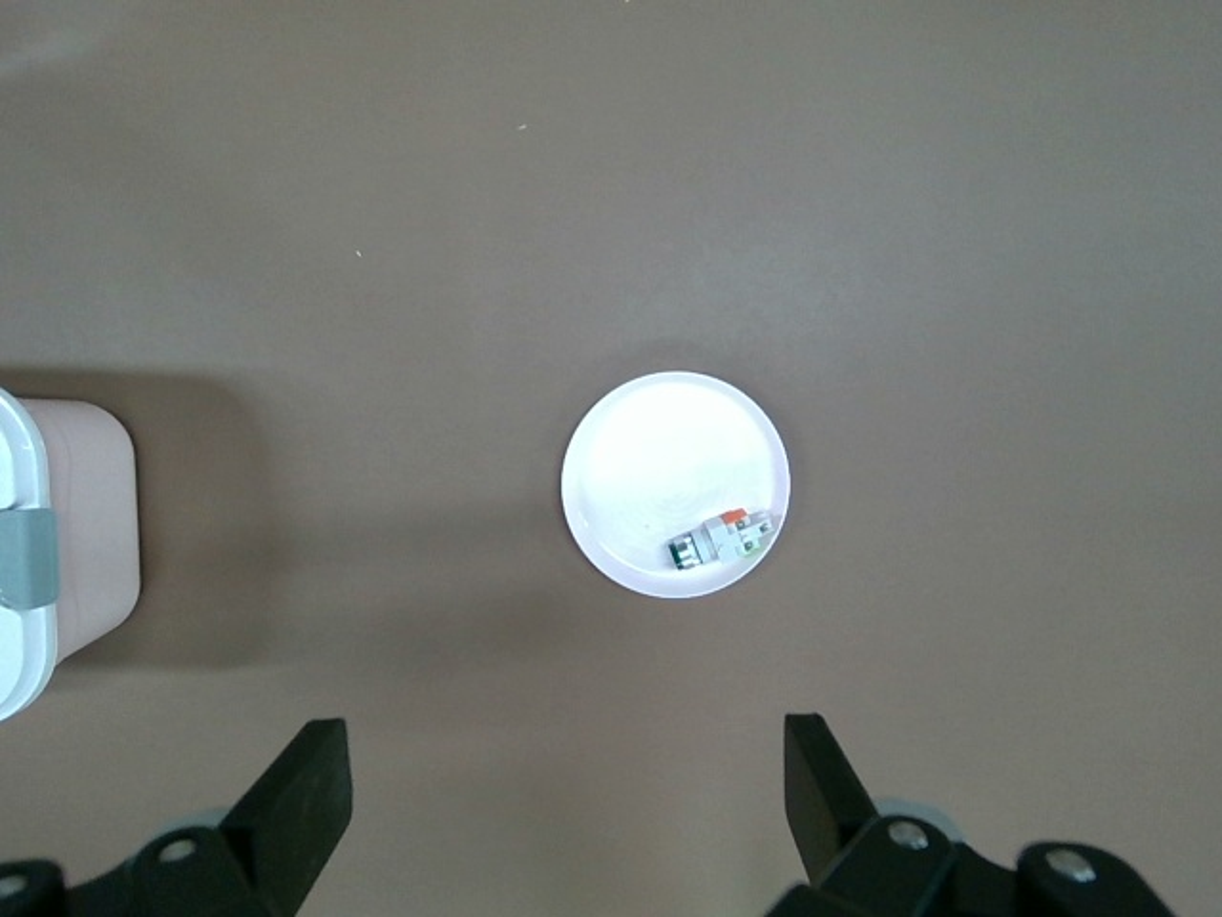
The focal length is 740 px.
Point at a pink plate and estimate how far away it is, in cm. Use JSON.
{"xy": [650, 449], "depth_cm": 60.6}
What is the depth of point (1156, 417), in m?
0.60
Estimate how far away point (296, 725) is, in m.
0.64
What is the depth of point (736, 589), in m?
0.62
